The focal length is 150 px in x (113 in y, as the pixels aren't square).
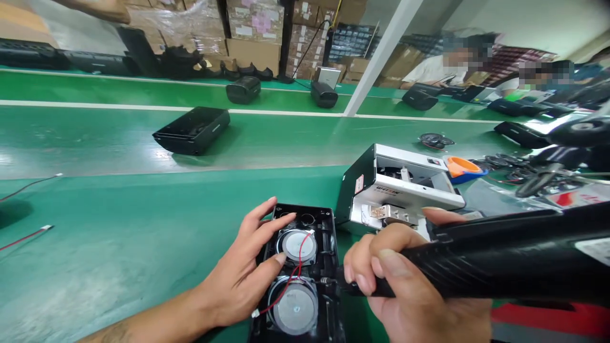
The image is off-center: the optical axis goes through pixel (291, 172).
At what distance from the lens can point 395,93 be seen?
5.517ft

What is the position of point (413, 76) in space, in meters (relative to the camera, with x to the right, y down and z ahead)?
(1.156, -1.209, 1.425)

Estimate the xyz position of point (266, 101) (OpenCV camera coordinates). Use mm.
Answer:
(-139, -503, 808)

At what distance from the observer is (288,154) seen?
0.44 meters

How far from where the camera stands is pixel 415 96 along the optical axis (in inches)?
36.15

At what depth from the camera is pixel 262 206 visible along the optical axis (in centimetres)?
22.8

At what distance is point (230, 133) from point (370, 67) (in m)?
0.58

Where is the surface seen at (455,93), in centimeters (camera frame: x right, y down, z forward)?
(145.7, -92.9, 133.3)

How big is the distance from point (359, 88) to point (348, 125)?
188 mm

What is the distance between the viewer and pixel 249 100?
65.5 cm

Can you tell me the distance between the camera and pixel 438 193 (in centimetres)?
20.4

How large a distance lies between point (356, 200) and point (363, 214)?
30mm

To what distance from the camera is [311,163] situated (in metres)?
0.42

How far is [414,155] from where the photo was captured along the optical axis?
0.858 ft

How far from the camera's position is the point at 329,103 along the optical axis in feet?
2.43

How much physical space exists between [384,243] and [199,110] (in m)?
0.60
